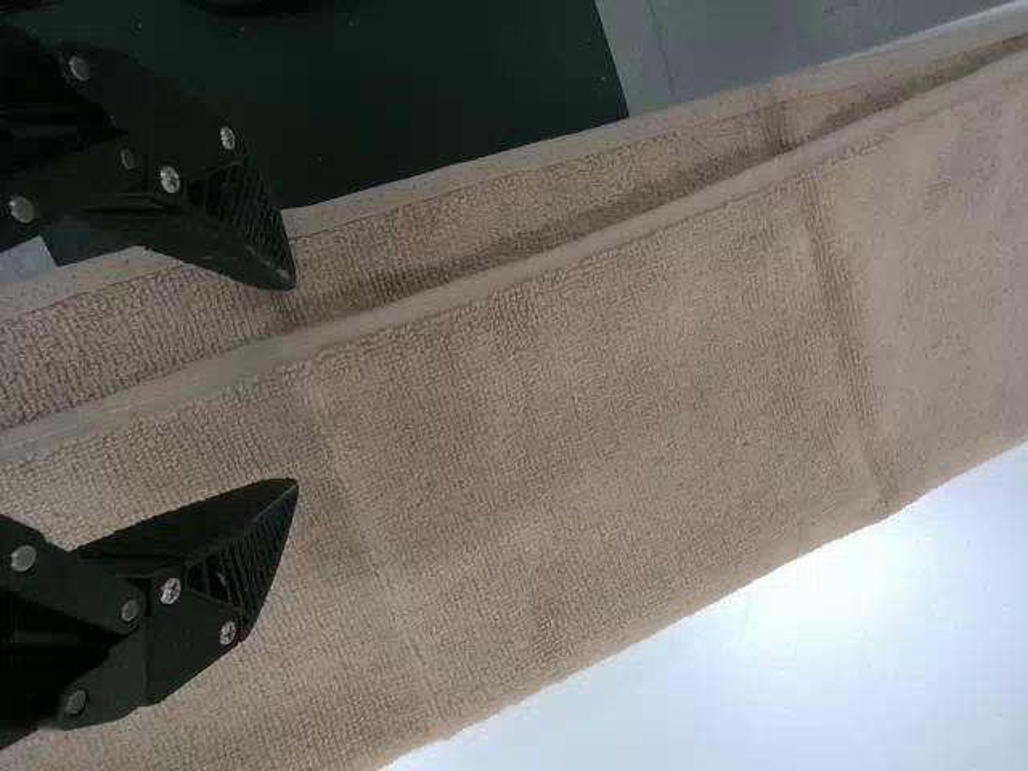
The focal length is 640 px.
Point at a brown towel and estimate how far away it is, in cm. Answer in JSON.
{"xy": [575, 381], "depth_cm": 22.1}
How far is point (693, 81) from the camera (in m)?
1.065
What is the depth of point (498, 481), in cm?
21.8
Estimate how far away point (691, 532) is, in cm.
24.2
